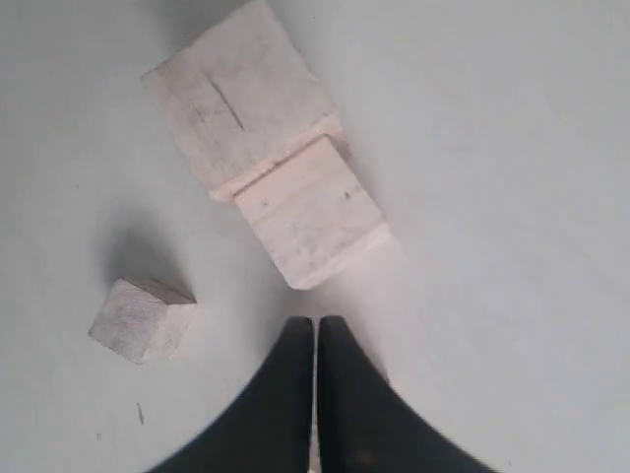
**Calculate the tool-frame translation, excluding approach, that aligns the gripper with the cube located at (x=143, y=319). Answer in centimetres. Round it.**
It's 10 cm to the left and 8 cm down in the gripper's frame.

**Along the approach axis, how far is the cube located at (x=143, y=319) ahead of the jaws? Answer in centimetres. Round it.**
Roughly 14 cm.

